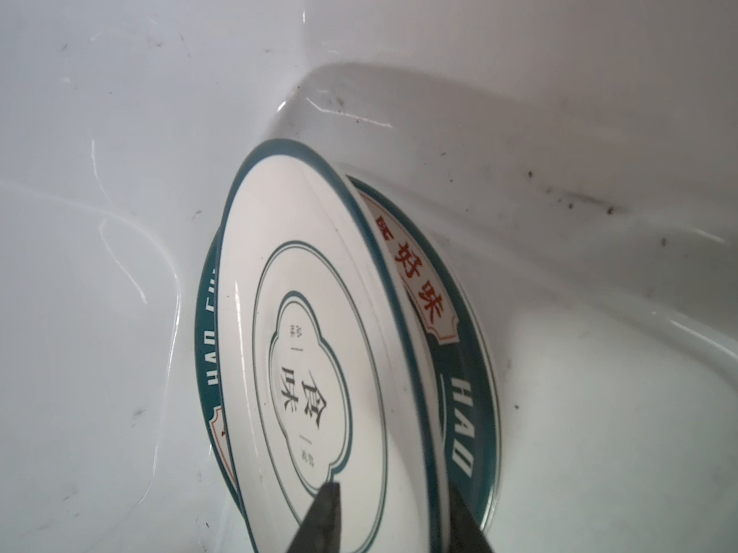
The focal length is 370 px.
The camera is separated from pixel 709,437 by 9.7 centimeters.
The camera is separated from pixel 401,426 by 10.2 centimeters.
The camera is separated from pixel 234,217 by 15.4 centimeters.
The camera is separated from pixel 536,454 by 12.7 centimeters.
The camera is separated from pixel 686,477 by 10.1 centimeters.
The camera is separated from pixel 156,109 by 16.5 centimeters.
